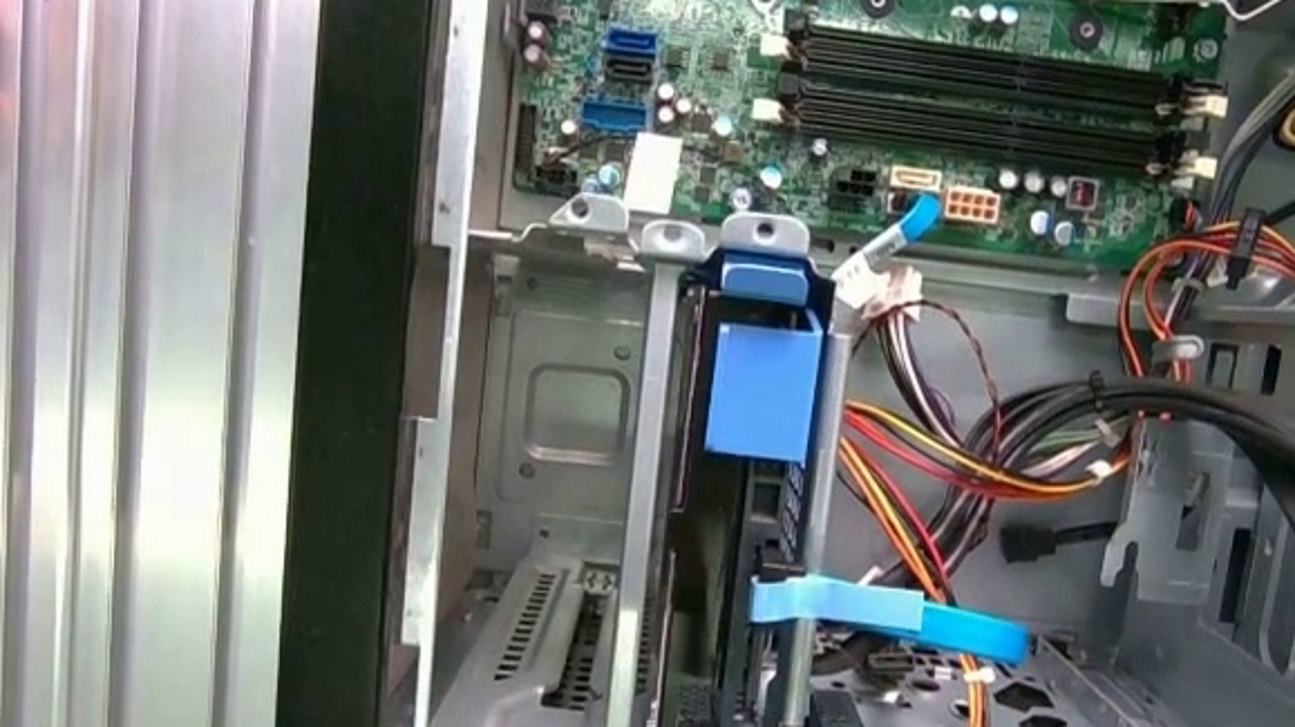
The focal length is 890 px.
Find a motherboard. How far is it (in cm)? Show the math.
Position in the image: (855, 25)
Edge pixels: (523, 7), (1216, 66)
Size in the image = √((1216 − 523)² + (66 − 7)²) = 696 px
True size ≈ 24.3 cm
Depth = focal length × true size ÷ size in the image = 890 × 24.3 ÷ 696 = 31.1 cm
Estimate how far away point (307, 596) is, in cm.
16.1
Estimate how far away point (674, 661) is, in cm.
18.7
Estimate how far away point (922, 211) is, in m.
0.265
